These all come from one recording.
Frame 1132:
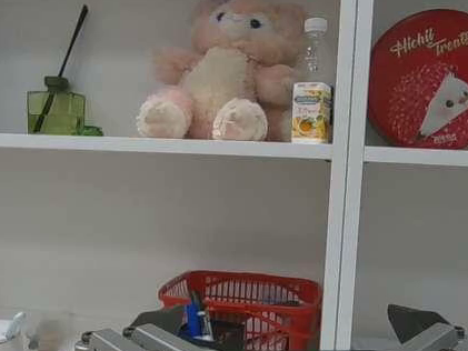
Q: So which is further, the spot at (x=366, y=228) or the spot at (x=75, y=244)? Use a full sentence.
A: Of the pair the spot at (x=366, y=228) and the spot at (x=75, y=244), the one farther out is the spot at (x=75, y=244).
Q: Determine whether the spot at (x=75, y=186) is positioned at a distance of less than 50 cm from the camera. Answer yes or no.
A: no
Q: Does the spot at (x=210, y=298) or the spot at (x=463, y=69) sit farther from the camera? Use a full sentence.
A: Of the spot at (x=210, y=298) and the spot at (x=463, y=69), the one sitting further away is the spot at (x=210, y=298).
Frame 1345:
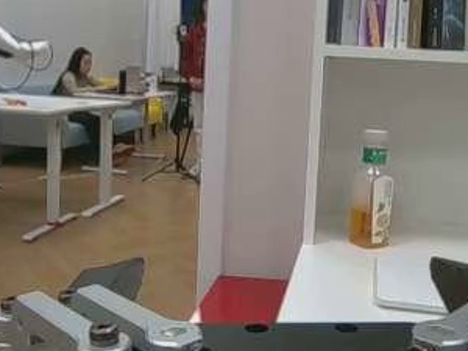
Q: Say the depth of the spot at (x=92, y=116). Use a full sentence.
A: In camera coordinates, the spot at (x=92, y=116) has a depth of 571.9 cm.
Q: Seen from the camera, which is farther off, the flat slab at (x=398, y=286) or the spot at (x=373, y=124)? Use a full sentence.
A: In this photo, of the flat slab at (x=398, y=286) and the spot at (x=373, y=124), the more distant one is the spot at (x=373, y=124).
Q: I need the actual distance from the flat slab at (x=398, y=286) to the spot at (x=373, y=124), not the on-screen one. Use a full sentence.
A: The vector from the flat slab at (x=398, y=286) to the spot at (x=373, y=124) has a length of 44.5 cm.
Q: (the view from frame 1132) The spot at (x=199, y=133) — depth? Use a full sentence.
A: The spot at (x=199, y=133) appears at a camera distance of 66.4 cm.
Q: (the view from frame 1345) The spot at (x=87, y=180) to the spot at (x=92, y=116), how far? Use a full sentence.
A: The 3D distance between the spot at (x=87, y=180) and the spot at (x=92, y=116) comes to 84.1 cm.
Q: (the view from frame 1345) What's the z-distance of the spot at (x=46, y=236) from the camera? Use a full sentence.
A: The range from the camera to the spot at (x=46, y=236) is 363.6 cm.
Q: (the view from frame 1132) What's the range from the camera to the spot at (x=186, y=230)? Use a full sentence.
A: The distance from the camera to the spot at (x=186, y=230) is 82.1 cm.
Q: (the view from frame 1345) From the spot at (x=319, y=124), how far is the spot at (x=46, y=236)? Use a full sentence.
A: From the spot at (x=319, y=124) to the spot at (x=46, y=236) it is 292.7 cm.
